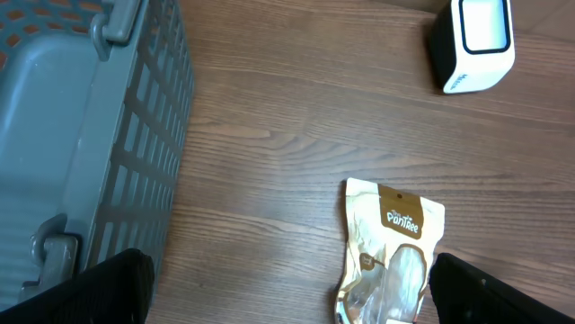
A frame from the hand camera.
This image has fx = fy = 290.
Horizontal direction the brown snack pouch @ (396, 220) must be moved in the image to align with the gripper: left.
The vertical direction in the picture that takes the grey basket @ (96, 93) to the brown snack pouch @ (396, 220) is down.
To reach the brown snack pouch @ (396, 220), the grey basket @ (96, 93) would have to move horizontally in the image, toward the right.
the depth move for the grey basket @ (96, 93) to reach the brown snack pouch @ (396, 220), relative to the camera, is farther
